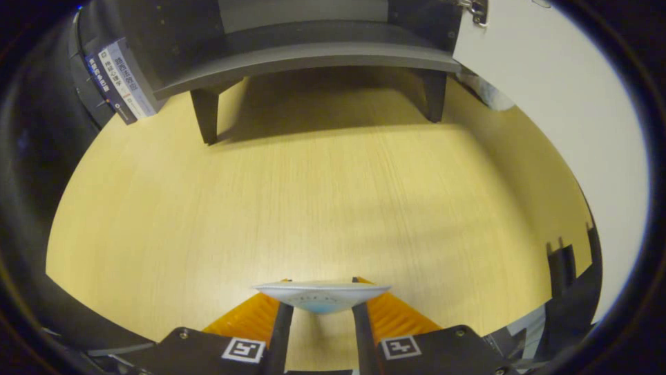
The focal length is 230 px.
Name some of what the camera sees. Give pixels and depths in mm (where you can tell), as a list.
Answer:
- white label (118, 81)
- grey cabinet (305, 54): 186 mm
- wooden tabletop (318, 203): 214 mm
- metal hinge (474, 7)

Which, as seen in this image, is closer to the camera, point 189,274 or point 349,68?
point 189,274

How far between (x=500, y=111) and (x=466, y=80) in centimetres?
9.1

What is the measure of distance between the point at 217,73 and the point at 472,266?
0.320m

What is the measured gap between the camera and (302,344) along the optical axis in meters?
0.143

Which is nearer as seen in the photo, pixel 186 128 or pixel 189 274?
pixel 189 274

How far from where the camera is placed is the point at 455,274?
169 mm

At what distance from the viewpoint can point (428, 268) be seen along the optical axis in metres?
0.175

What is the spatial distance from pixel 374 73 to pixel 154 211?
414 millimetres

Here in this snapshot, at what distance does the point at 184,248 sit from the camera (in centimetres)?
19.1

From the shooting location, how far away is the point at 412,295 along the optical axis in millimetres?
163

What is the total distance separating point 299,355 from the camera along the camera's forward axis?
0.137 meters

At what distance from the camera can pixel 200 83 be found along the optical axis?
0.176 meters

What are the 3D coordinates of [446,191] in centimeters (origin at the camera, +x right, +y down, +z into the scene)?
(11.8, 0.4, 21.5)

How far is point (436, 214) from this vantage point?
20.2 centimetres

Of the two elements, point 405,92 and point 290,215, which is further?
point 405,92

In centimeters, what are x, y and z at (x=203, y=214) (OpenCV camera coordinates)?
(-13.7, 3.1, 21.2)

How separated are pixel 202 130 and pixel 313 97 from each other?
165mm
